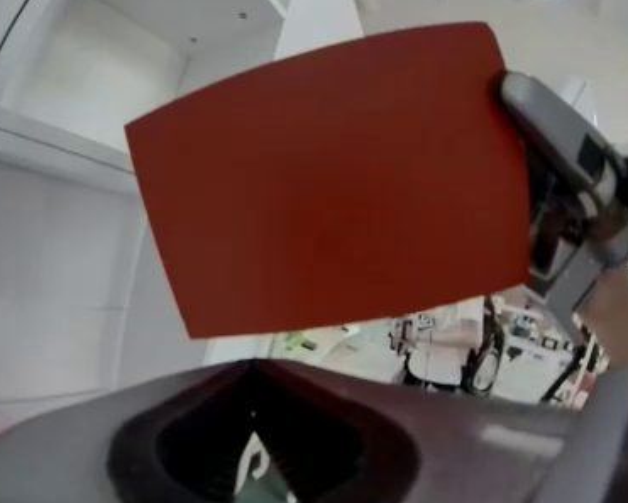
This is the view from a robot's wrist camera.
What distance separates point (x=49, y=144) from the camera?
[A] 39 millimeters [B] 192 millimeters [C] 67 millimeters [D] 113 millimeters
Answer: [D] 113 millimeters
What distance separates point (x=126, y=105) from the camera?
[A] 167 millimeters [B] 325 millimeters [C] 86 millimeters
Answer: [B] 325 millimeters
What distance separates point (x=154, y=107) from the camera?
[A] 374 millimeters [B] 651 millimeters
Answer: [A] 374 millimeters
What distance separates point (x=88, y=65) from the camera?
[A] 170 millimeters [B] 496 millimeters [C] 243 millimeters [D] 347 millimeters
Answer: [C] 243 millimeters
